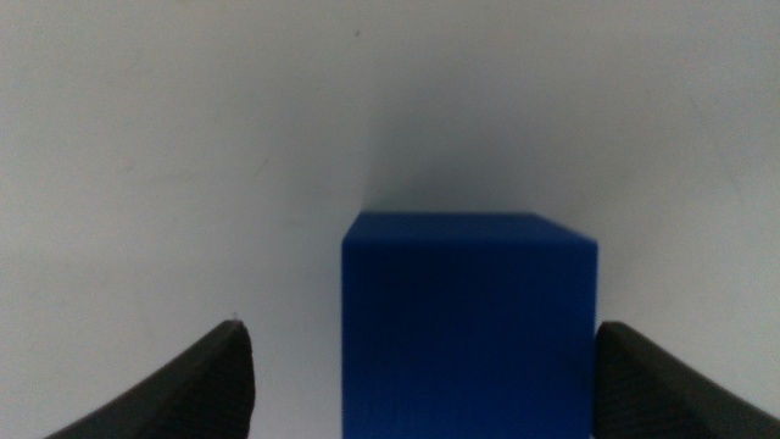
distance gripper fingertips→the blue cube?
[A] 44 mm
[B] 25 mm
B

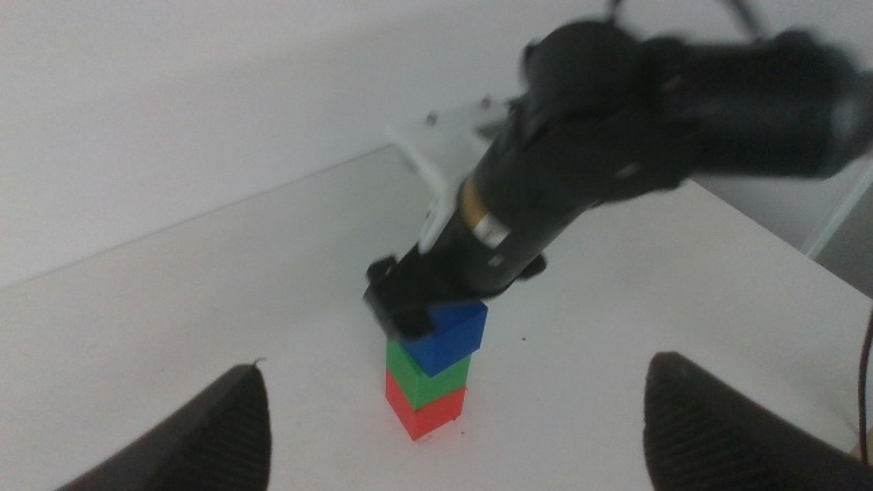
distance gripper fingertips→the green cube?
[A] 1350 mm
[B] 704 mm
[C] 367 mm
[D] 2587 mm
C

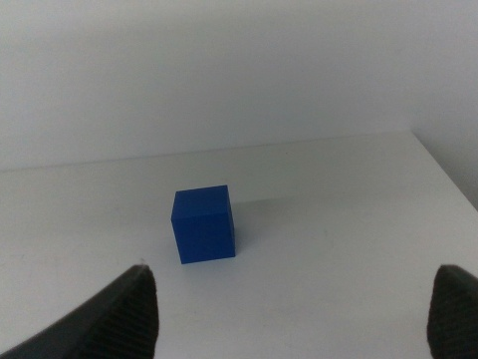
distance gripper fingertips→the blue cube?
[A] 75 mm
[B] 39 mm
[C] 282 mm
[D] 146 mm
C

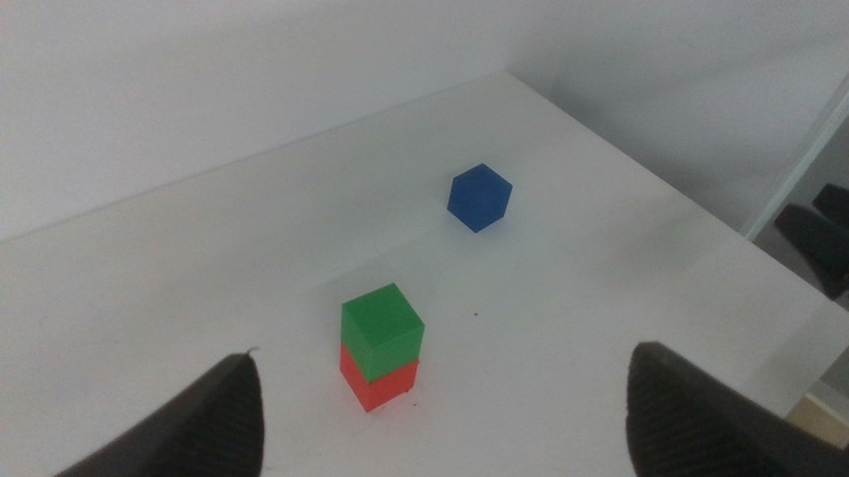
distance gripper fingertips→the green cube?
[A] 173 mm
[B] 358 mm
B

